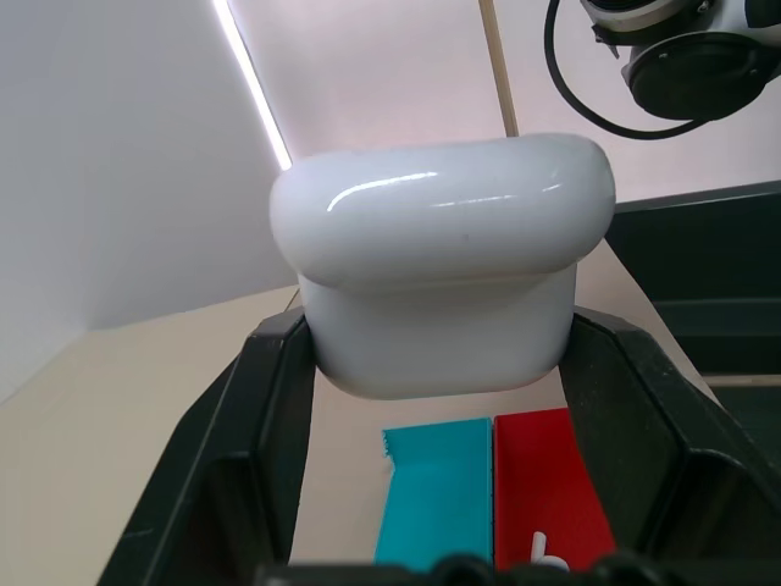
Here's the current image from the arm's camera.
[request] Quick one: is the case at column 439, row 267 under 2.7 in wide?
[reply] Yes
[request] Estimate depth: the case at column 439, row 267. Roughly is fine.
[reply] 7 cm
